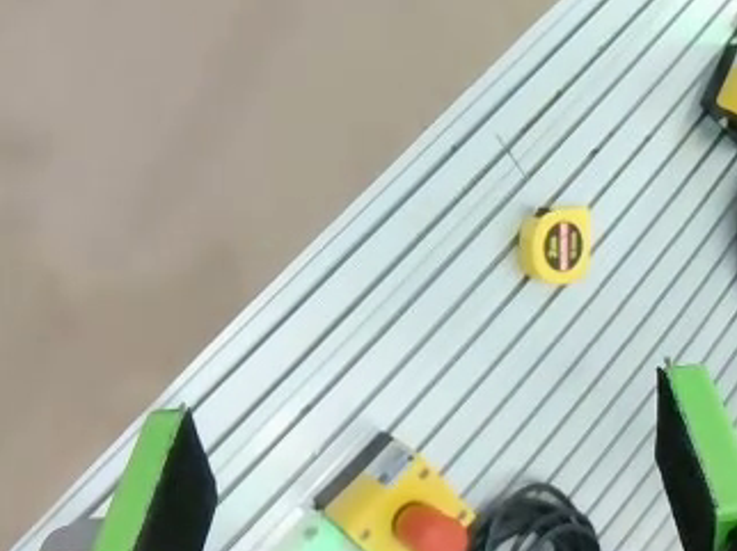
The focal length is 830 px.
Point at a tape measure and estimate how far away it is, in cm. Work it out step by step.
Position in the image: (557, 234)
Endpoints: (556, 209), (556, 284)
Size in the image = 284 - 209 = 75 px
Actual size ~ 5.9 cm
Depth = focal length * actual size / size in the image = 830 * 5.9 / 75 = 65.3 cm
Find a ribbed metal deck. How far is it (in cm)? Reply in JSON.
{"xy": [408, 330], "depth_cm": 59.9}
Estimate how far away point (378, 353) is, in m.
0.589
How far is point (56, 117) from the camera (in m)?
0.349
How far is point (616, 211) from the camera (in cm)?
69.5
